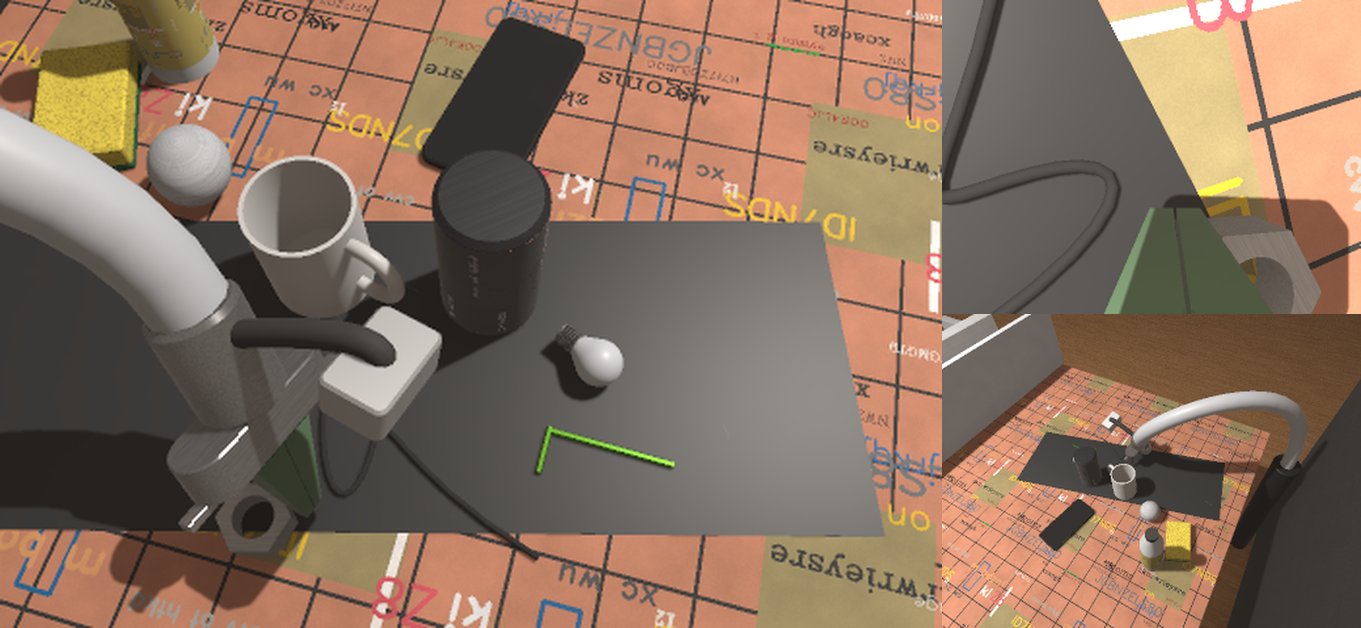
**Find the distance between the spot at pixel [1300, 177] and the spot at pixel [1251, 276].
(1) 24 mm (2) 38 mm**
(2) 38 mm

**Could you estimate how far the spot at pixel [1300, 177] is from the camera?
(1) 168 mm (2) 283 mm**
(1) 168 mm

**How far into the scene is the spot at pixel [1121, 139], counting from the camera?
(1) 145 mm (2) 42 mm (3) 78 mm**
(1) 145 mm

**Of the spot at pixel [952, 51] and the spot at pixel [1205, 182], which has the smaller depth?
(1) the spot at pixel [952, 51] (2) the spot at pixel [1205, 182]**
(1) the spot at pixel [952, 51]

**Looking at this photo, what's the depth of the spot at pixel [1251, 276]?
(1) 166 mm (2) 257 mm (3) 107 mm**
(1) 166 mm

